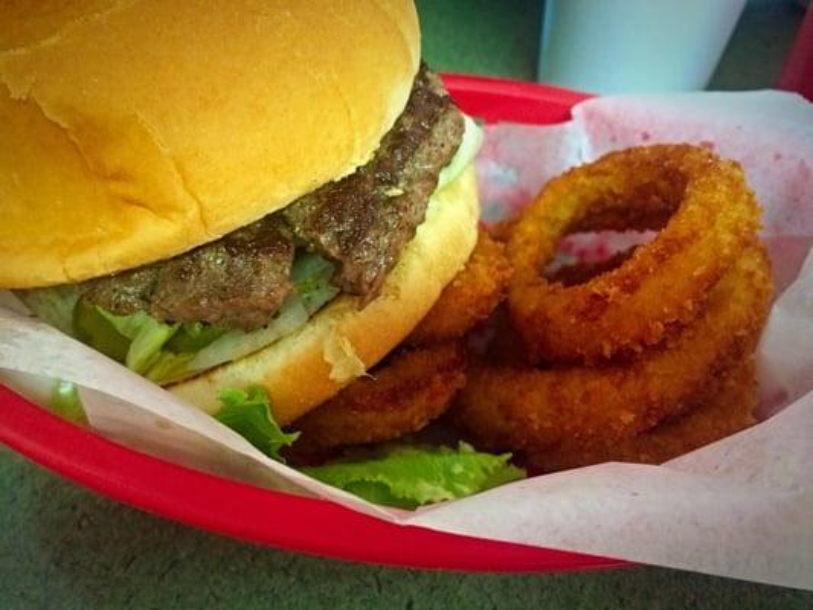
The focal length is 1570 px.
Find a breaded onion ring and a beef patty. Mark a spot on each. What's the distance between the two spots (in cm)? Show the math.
Breaded onion ring: pixel (624, 382), depth ~ 40.4 cm
Beef patty: pixel (314, 223), depth ~ 37.7 cm
Offset in the image plane ~ 8.7 cm
Depth offset = 40.4 - 37.7 = 2.7 cm
Straight-line distance = sqrt(offset in the image plane**2 + depth offset**2) = sqrt(8.7**2 + 2.7**2) = 9.1 cm
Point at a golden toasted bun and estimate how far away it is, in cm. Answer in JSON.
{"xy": [350, 325], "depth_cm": 38.6}
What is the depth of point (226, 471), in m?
0.374
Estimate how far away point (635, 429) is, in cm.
40.3
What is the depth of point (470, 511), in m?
0.345
